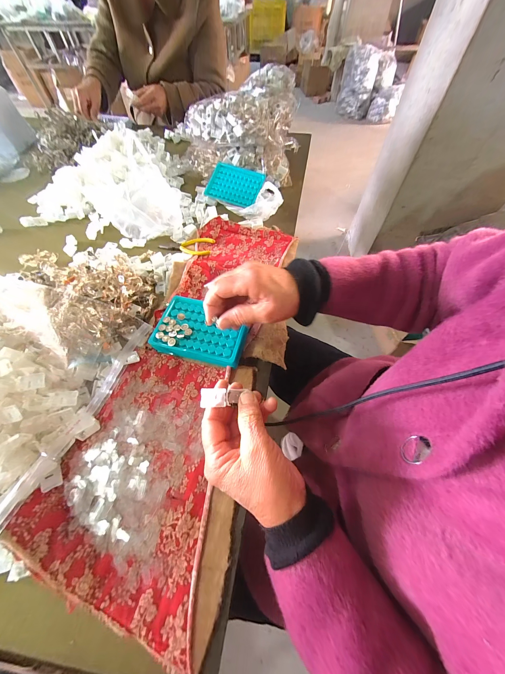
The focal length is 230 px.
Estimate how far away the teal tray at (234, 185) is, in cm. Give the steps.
Edge pixels: (209, 179), (259, 193)
True size across the line of sight ≈ 12.7 cm
Apparent size = √((259 − 209)² + (193 − 179)²) = 52 px
Distance = focal length × true size ÷ apparent size = 230 × 12.7 ÷ 52 = 56.2 cm
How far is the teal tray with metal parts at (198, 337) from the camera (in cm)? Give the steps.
Edge pixels: (158, 321), (245, 343)
True size across the line of sight ≈ 14.1 cm
Apparent size = √((245 − 158)² + (343 − 321)²) = 90 px
Distance = focal length × true size ÷ apparent size = 230 × 14.1 ÷ 90 = 36.0 cm
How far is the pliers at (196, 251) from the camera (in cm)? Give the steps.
Edge pixels: (181, 244), (214, 244)
True size across the line of sight ≈ 7.2 cm
Apparent size = 214 − 181 = 33 px
Distance = focal length × true size ÷ apparent size = 230 × 7.2 ÷ 33 = 50.2 cm
